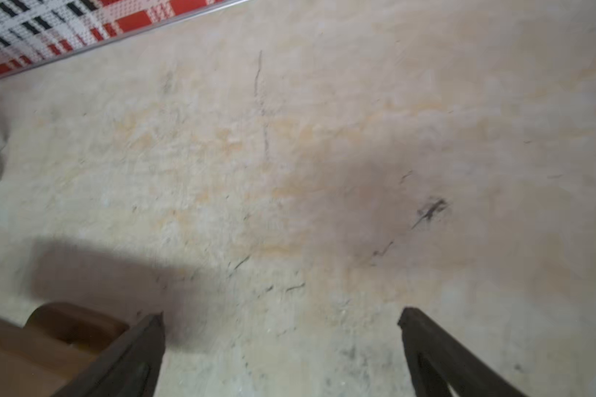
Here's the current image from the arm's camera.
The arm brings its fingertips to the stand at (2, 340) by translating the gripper 19 cm to the left, 7 cm down and 4 cm forward.
